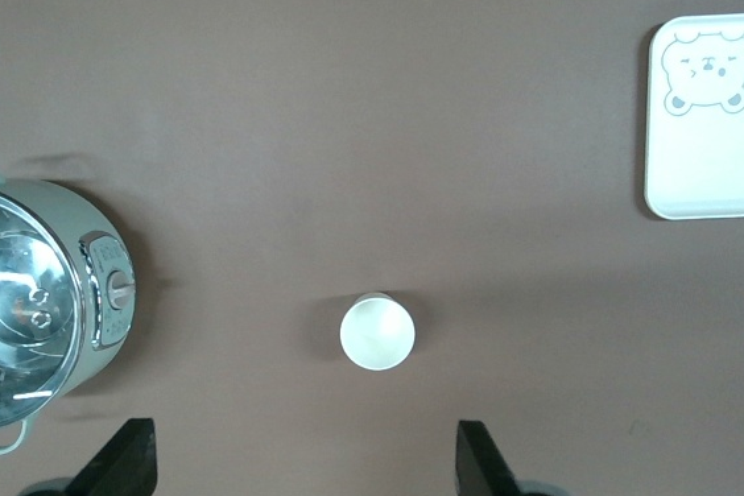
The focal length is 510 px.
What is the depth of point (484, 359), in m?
0.614
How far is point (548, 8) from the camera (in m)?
0.565
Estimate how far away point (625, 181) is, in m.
0.586
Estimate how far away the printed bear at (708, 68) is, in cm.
56.0
